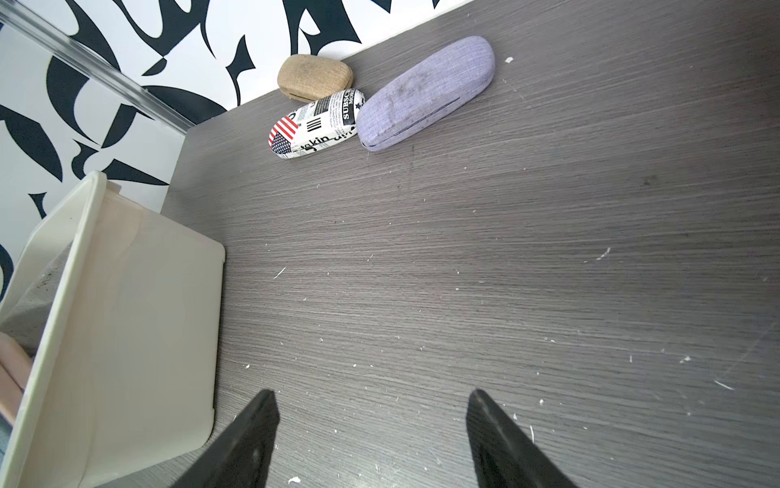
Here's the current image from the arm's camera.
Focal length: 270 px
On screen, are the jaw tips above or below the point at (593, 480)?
above
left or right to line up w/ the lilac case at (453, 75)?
right
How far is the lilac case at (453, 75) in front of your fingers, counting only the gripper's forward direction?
approximately 10.2 in
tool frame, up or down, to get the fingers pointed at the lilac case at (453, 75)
up
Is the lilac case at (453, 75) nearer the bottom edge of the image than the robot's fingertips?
no
